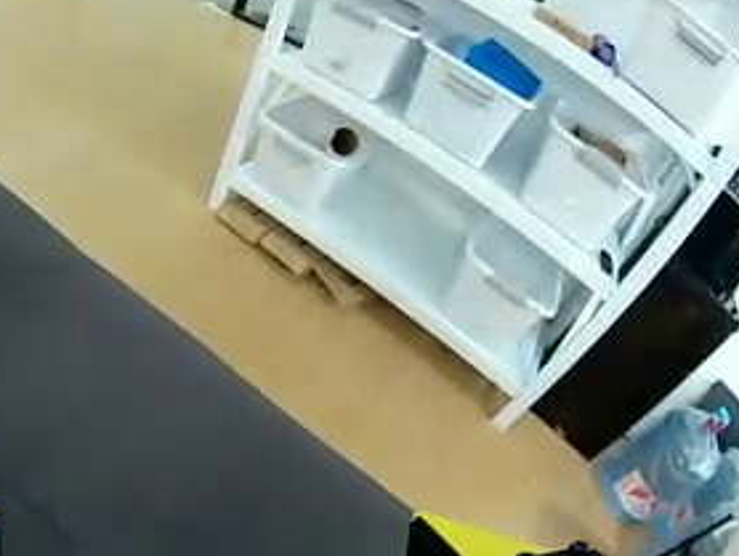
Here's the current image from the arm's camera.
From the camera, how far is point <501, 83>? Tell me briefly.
Point <501, 83> sits 1.3 m from the camera.
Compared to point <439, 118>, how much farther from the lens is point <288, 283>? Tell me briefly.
Depth-wise, point <288, 283> exceeds point <439, 118> by 0.3 m.
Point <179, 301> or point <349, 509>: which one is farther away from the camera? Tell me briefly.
Between point <179, 301> and point <349, 509>, the object deeper in the scene is point <179, 301>.
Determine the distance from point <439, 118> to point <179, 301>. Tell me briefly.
The real-world distance between point <439, 118> and point <179, 301> is approximately 0.8 m.
